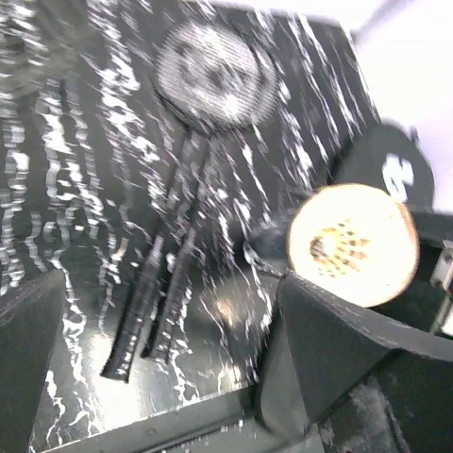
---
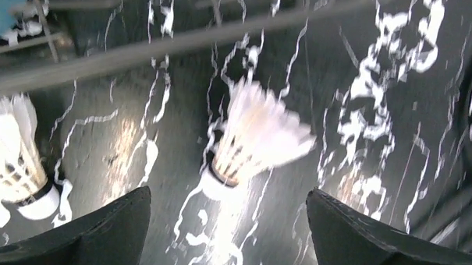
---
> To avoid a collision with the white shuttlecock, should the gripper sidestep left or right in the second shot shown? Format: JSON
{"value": "right"}
